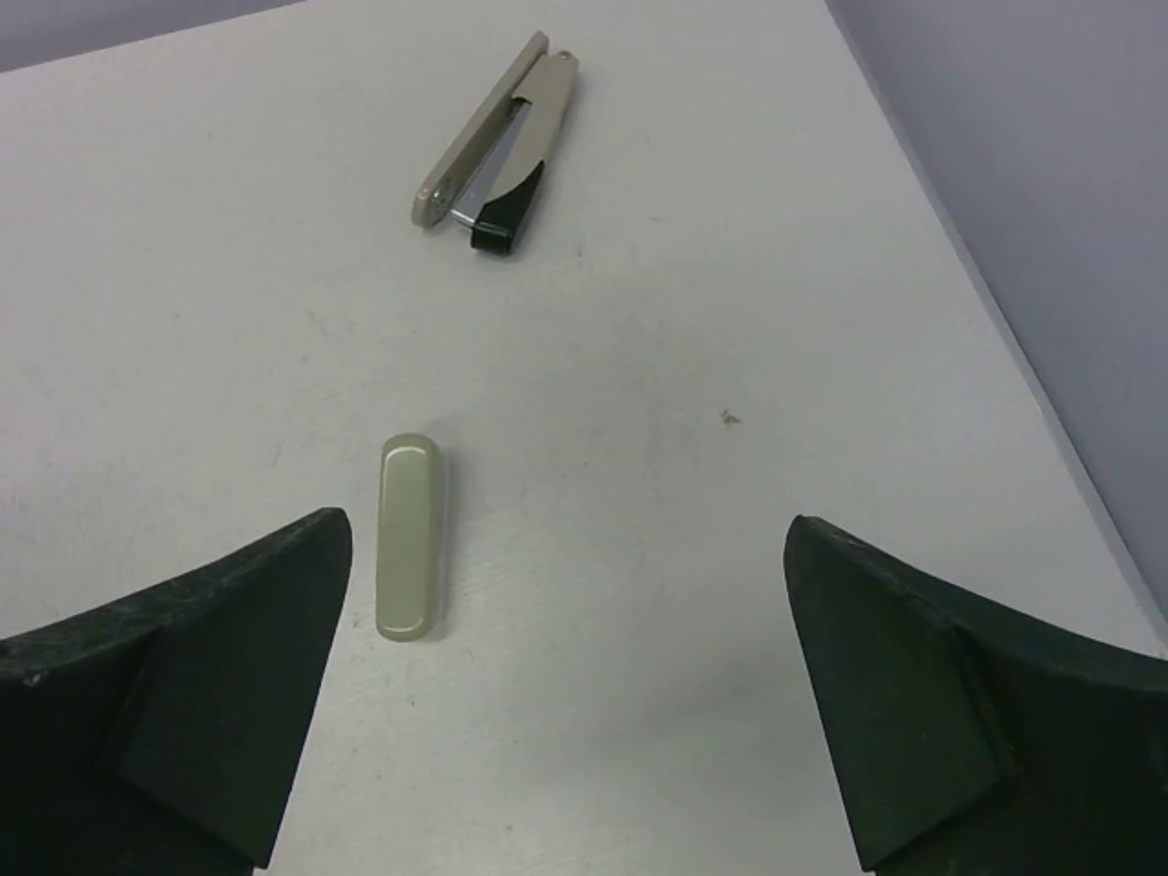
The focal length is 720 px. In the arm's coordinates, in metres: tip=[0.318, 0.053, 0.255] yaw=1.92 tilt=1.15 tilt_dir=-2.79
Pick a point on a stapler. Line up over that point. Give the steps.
Stapler: at (502, 154)
Where the gripper would land: (571, 599)
Gap right in the picture ≈ -0.044 m
Gap up in the picture ≈ 0.266 m
Picture right, in the arm's axes = (cos(yaw), sin(yaw)) = (cos(1.92), sin(1.92)) = (-0.342, 0.940)
Picture up, in the arm's axes = (-sin(yaw), cos(yaw)) = (-0.940, -0.342)
Move = gap right × picture right + gap up × picture up = -0.044 × (-0.342, 0.940) + 0.266 × (-0.940, -0.342) = (-0.235, -0.132) m
New position = tip + move = (0.318, 0.053) + (-0.235, -0.132) = (0.083, -0.079) m
Distance to move = √((-0.235)² + (-0.132)²) = 0.270 m
Lined up before moving (within 0.02 m)? 0.270 ≥ 0.02, so no
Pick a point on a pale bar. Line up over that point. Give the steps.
Pale bar: at (411, 533)
Where the gripper would land: (571, 599)
Gap right in the picture ≈ -0.080 m
Gap up in the picture ≈ 0.029 m
Picture right, in the arm's axes = (cos(yaw), sin(yaw)) = (cos(1.92), sin(1.92)) = (-0.342, 0.940)
Picture up, in the arm's axes = (-sin(yaw), cos(yaw)) = (-0.940, -0.342)
Move = gap right × picture right + gap up × picture up = -0.080 × (-0.342, 0.940) + 0.029 × (-0.940, -0.342) = (0.000, -0.085) m
New position = tip + move = (0.318, 0.053) + (0.000, -0.085) = (0.318, -0.032) m
Distance to move = √(0.000² + (-0.085)²) = 0.085 m
Lined up before moving (within 0.02 m)? 0.085 ≥ 0.02, so no
